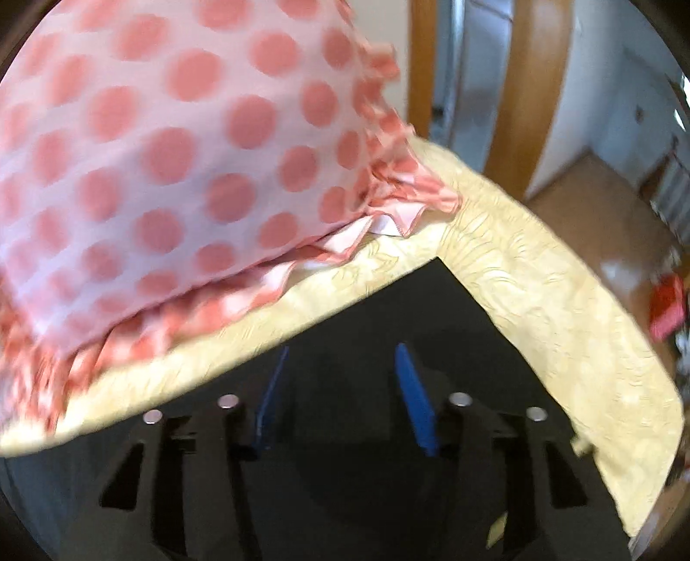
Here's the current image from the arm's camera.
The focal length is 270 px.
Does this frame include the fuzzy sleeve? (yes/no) no
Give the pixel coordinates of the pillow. [171, 151]
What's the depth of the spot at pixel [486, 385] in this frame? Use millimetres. 145
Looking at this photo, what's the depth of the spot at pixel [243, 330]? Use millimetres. 179
